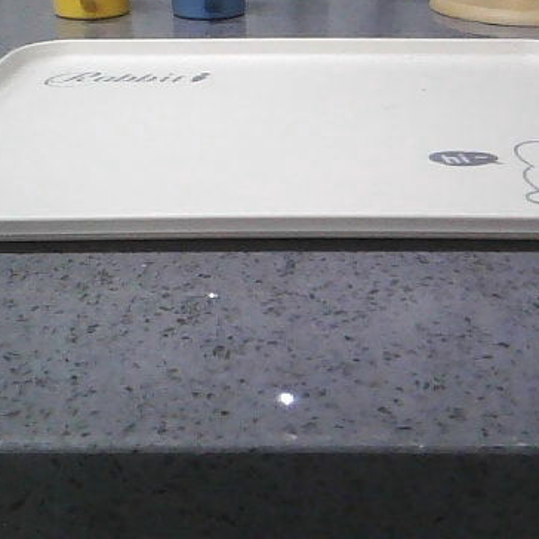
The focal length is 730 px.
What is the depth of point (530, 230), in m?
0.265
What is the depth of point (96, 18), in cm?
63.4
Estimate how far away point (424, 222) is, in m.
0.263
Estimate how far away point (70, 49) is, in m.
0.502
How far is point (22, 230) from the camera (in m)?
0.263
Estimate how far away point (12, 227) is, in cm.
26.3
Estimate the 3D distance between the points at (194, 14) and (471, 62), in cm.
25.4
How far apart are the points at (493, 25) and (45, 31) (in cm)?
47.0
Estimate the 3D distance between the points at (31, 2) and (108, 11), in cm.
19.0
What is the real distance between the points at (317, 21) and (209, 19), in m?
0.236
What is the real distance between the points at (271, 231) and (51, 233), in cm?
8.0
